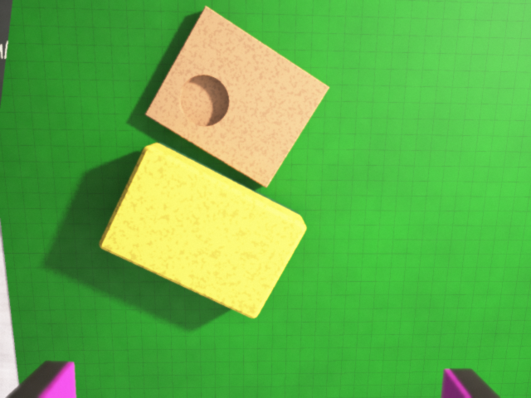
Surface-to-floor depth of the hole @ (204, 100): 0.007 m
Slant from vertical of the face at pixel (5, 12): 0 deg
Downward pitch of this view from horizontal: 78 deg
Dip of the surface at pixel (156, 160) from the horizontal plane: 1 deg
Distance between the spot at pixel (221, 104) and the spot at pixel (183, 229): 0.066 m
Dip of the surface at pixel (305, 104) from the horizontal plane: 0 deg
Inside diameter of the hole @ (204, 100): 0.025 m
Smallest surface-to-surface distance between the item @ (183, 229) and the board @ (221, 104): 0.005 m
